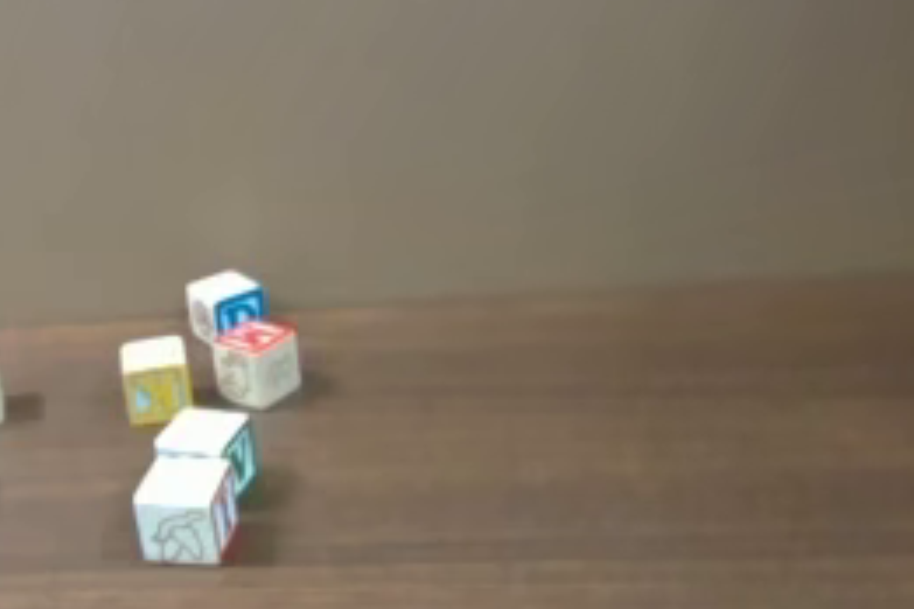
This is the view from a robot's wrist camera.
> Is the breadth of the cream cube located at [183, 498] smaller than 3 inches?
yes
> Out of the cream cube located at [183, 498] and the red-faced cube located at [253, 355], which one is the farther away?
red-faced cube
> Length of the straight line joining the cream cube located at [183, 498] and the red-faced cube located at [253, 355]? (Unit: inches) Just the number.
4.7
